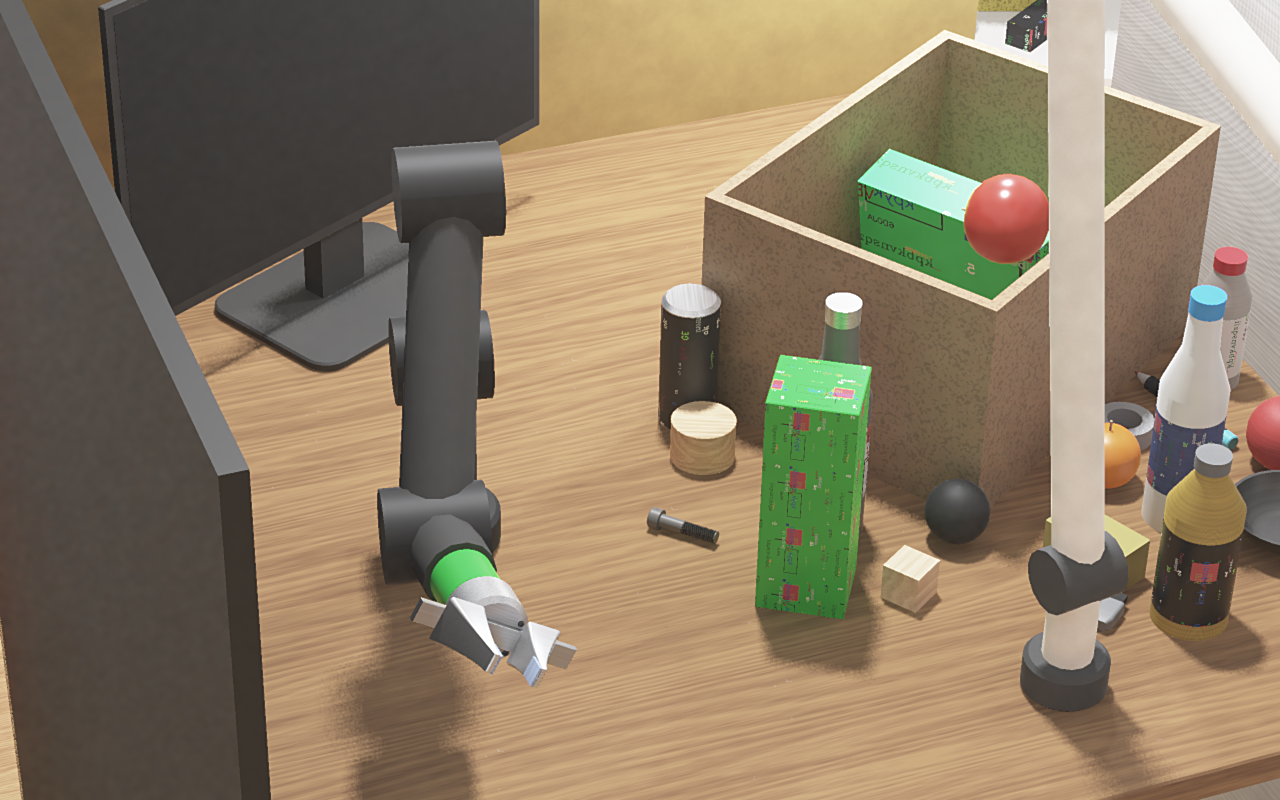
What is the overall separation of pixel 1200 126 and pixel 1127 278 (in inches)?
6.69

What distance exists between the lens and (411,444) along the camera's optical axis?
2300 millimetres

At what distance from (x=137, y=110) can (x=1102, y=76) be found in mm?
862

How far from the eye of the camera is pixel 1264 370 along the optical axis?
3.249 m

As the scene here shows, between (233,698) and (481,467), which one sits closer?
(233,698)

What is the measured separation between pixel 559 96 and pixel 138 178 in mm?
633

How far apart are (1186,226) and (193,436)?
121.3 cm

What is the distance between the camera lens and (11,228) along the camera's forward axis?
2545mm

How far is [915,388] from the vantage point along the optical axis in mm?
2629

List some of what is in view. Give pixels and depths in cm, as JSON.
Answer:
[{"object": "monitor", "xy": [299, 146], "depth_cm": 278.4}, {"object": "block", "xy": [910, 578], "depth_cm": 253.7}]

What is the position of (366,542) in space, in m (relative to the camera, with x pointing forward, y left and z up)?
(2.616, 0.236, -0.123)

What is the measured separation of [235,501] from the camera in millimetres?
1881

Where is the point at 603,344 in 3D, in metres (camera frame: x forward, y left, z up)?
(2.877, 0.035, 0.053)

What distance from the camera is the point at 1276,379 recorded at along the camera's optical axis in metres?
3.230

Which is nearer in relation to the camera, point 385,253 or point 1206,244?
point 385,253

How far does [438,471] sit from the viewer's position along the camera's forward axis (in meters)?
2.291

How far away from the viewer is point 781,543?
2510mm

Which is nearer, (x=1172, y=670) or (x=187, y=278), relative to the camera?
(x=1172, y=670)
